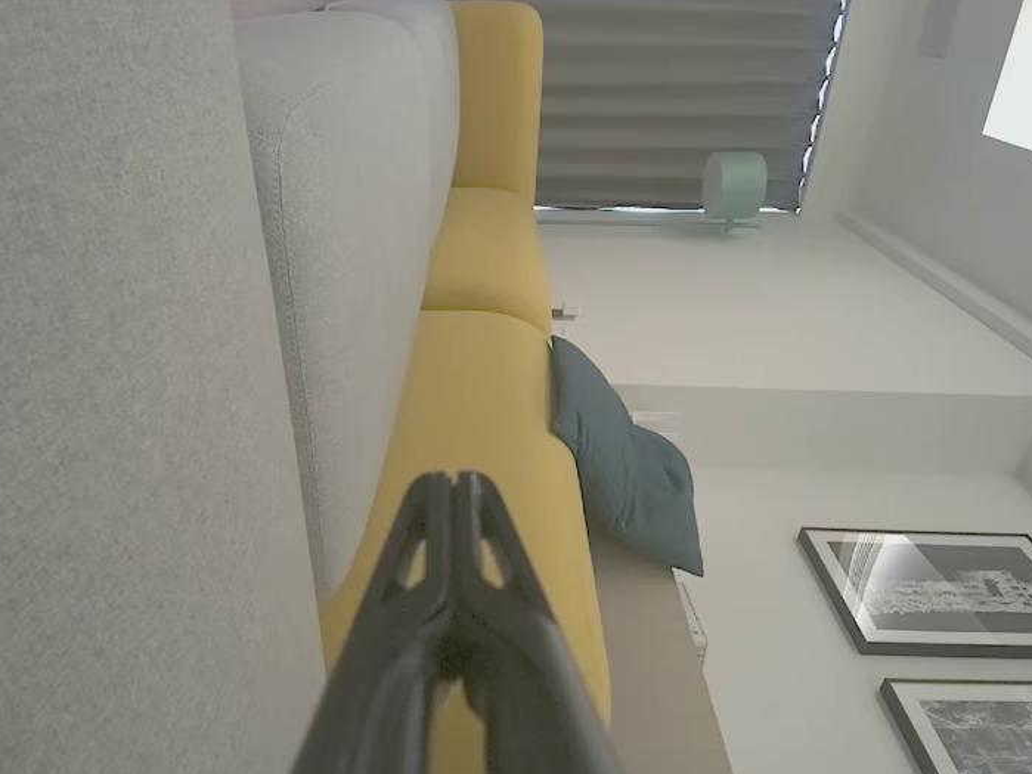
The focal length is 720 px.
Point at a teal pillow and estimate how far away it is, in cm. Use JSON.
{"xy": [625, 466], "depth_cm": 141.0}
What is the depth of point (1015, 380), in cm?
214.1
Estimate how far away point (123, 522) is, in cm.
23.9
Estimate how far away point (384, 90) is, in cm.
96.1
